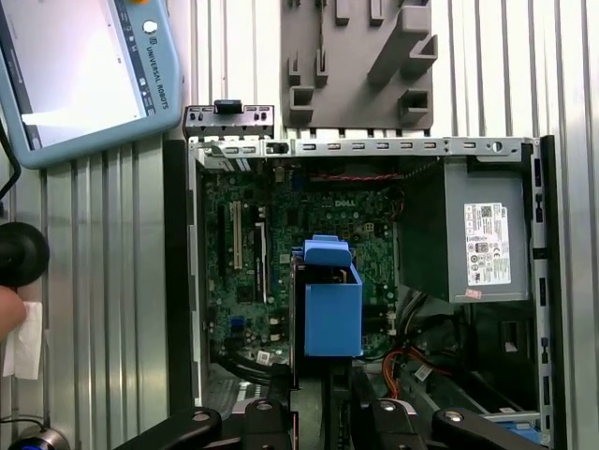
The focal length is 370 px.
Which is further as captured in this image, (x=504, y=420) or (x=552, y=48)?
(x=552, y=48)

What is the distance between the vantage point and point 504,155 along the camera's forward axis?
339 millimetres

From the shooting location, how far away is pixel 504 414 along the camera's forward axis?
342 mm

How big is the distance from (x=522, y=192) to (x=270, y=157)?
0.243 m

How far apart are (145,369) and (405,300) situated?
14.08 inches

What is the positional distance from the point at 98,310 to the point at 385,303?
0.376 m

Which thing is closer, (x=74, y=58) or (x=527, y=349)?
(x=527, y=349)

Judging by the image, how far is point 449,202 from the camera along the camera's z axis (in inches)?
13.79

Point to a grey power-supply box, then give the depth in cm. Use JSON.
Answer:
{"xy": [468, 235], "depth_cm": 35.0}

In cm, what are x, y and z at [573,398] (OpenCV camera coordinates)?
(38.7, 24.0, 51.9)

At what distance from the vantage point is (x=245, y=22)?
0.499 meters

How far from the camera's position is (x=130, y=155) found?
1.597ft

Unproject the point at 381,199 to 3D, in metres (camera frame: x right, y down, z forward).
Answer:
(0.107, -0.040, 0.489)

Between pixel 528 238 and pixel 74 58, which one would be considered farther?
pixel 74 58

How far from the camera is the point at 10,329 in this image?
453mm

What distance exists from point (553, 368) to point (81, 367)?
21.39 inches

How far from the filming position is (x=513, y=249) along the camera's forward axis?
0.351m

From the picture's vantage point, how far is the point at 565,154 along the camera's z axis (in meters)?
0.524
